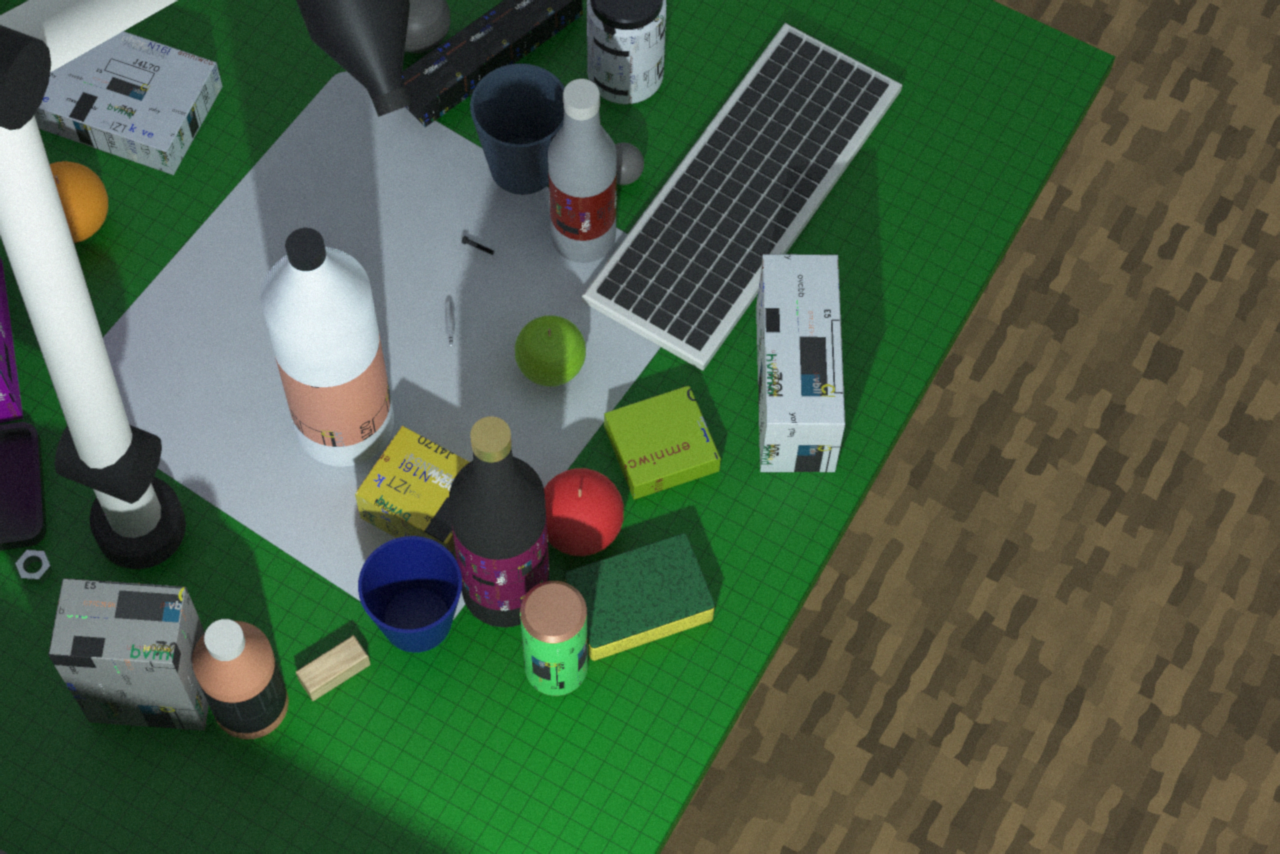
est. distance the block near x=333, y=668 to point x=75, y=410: 0.3 metres.
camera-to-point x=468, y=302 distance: 2.1 metres.
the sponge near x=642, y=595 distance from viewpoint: 2.0 metres.
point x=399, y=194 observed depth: 2.2 metres.
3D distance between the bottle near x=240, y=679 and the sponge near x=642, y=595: 0.3 metres.
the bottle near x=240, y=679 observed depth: 1.9 metres.
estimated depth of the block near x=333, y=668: 2.0 metres.
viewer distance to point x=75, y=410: 1.8 metres.
